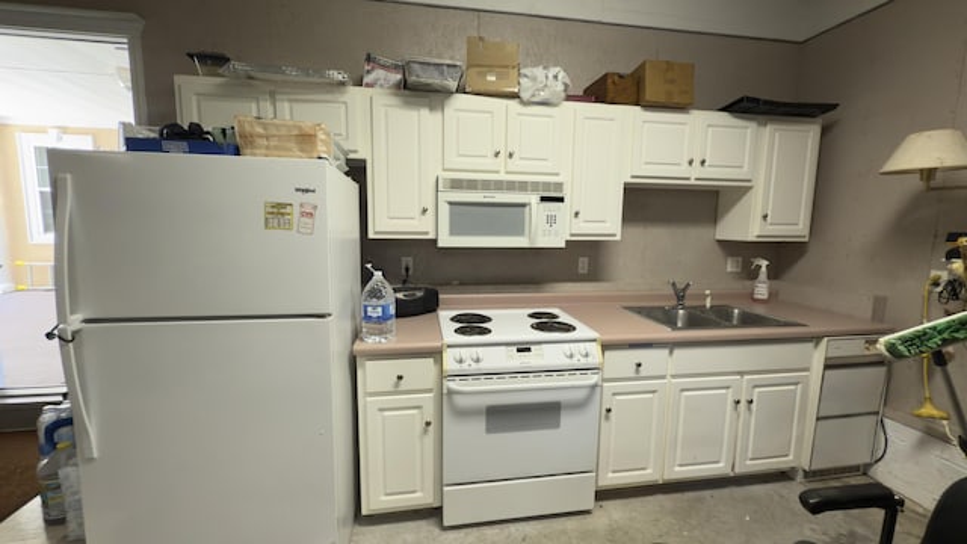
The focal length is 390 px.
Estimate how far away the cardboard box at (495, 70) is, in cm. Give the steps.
Edge pixels: (491, 39), (491, 95)
True size ≈ 29.0 cm
Apparent size = 95 - 39 = 56 px
Distance = focal length * true size / apparent size = 390 * 29.0 / 56 = 202.0 cm
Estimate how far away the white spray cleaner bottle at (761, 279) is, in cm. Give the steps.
Edge pixels: (761, 257), (760, 300)
True size ≈ 29.8 cm
Apparent size = sqrt((761 - 760)^2 + (300 - 257)^2) = 43 px
Distance = focal length * true size / apparent size = 390 * 29.8 / 43 = 270.3 cm
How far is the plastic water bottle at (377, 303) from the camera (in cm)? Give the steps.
Edge pixels: (371, 264), (371, 342)
True size ≈ 36.4 cm
Apparent size = 342 - 264 = 78 px
Distance = focal length * true size / apparent size = 390 * 36.4 / 78 = 182.0 cm
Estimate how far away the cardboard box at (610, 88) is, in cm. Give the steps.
Edge pixels: (583, 90), (638, 93)
True size ≈ 31.0 cm
Apparent size = sqrt((638 - 583)^2 + (93 - 90)^2) = 55 px
Distance = focal length * true size / apparent size = 390 * 31.0 / 55 = 219.8 cm
